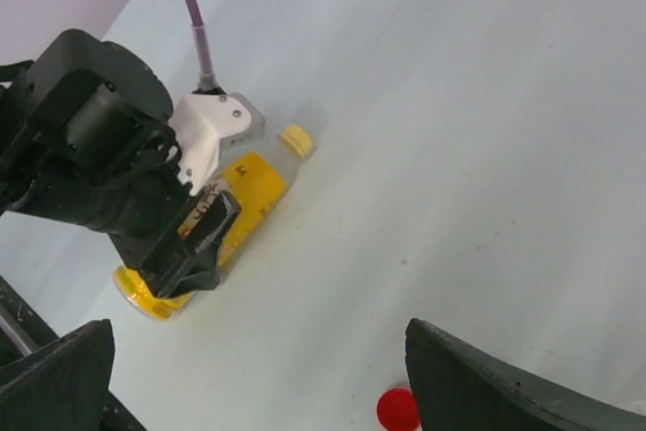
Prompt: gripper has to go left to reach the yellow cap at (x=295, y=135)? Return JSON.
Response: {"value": false}

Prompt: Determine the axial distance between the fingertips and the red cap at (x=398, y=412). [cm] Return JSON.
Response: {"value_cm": 6.8}

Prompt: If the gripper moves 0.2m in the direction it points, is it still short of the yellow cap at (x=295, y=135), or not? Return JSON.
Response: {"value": true}

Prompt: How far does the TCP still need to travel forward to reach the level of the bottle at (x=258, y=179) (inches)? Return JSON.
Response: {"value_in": 10.9}

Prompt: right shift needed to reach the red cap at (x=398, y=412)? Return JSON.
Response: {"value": true}

